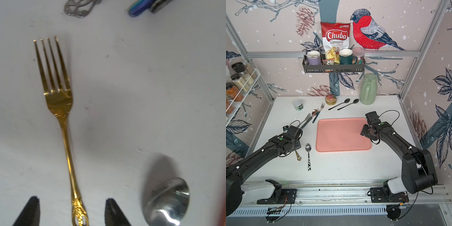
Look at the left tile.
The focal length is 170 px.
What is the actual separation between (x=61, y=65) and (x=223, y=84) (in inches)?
6.19

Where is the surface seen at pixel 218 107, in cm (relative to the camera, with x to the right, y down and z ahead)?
(9.7, -0.5, 18.8)

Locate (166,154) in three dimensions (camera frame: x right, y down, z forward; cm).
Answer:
(4.8, 3.6, 17.7)

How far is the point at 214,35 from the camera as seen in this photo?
192 millimetres

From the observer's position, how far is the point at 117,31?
174 millimetres

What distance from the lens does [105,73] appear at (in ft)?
0.555

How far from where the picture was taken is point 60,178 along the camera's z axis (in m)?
0.156

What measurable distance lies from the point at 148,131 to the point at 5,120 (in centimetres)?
13.9

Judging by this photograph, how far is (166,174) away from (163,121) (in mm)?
47

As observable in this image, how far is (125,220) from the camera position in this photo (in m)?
0.080

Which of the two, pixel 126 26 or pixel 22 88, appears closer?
pixel 22 88

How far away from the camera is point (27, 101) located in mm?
153

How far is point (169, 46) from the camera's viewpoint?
0.183m

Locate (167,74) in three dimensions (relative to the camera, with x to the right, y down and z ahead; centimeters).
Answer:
(5.0, -3.5, 18.1)

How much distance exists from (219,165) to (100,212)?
0.388 ft

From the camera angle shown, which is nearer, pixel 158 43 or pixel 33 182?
pixel 33 182

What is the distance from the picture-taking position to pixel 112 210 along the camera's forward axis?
8.5cm

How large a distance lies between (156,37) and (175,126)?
0.083m

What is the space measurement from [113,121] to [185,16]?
122mm

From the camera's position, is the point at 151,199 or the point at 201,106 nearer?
the point at 151,199

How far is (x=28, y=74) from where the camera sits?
154mm
